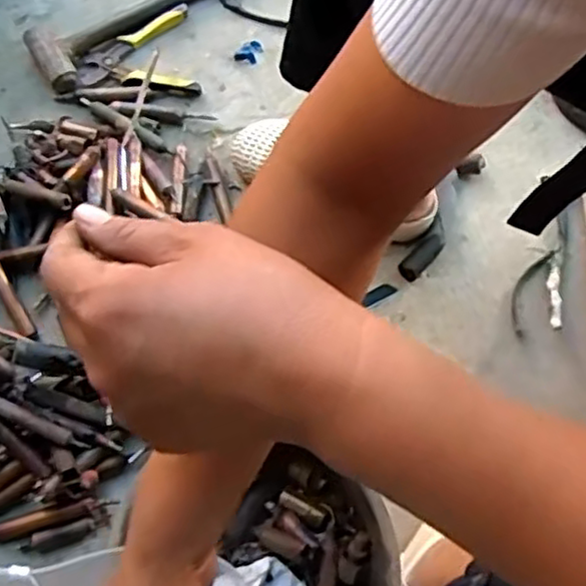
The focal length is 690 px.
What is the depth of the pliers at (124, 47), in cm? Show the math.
Opposite edges: (77, 88), (199, 88)
True size across the view ≈ 16.6 cm
Apparent size = 199 − 77 = 122 px
Depth = focal length × true size ÷ apparent size = 690 × 16.6 ÷ 122 = 93.9 cm
